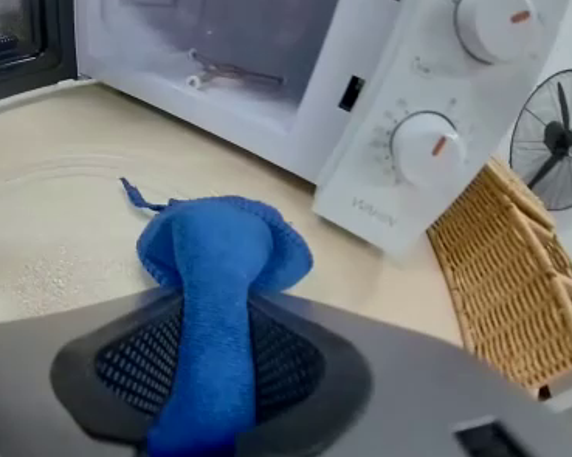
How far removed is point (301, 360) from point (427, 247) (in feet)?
0.752

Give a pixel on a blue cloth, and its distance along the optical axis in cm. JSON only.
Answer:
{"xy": [220, 268], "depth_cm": 10.2}

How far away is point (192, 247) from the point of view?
3.88 inches

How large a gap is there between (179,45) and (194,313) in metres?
0.428

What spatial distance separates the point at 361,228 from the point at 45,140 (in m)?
0.296

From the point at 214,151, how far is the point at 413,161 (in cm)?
17.6

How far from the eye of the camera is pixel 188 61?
0.287 meters

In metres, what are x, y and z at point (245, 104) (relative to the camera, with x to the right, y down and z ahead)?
(-0.038, -0.131, 0.224)

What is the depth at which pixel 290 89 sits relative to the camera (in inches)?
12.46

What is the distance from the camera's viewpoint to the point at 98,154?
157 millimetres

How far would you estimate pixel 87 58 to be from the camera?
0.175 m

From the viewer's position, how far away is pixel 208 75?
0.823 feet

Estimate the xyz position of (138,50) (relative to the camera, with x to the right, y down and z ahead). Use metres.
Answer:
(-0.209, -0.266, 0.237)

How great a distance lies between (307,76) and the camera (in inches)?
12.78

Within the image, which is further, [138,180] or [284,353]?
[138,180]

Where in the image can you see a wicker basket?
[509, 276]

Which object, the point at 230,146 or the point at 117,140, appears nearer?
the point at 117,140

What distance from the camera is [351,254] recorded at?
0.673ft
